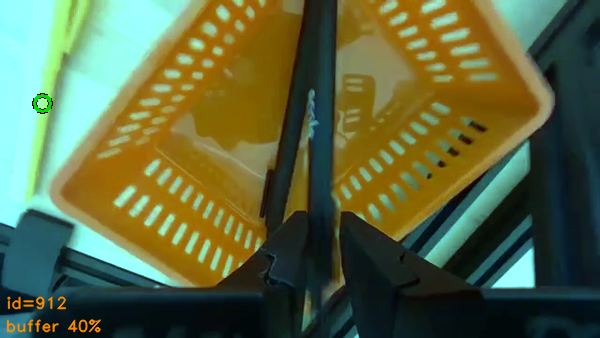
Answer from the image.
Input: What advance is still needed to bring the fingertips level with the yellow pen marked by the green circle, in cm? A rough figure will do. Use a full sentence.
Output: Counting only the direction the gripper points, the yellow pen marked by the green circle is ahead of the jaw tips by 5cm.
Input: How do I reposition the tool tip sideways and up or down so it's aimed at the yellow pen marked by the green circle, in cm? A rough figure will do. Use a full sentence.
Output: To face the yellow pen marked by the green circle head-on, the hand should translate 13cm to the left and 4cm up.
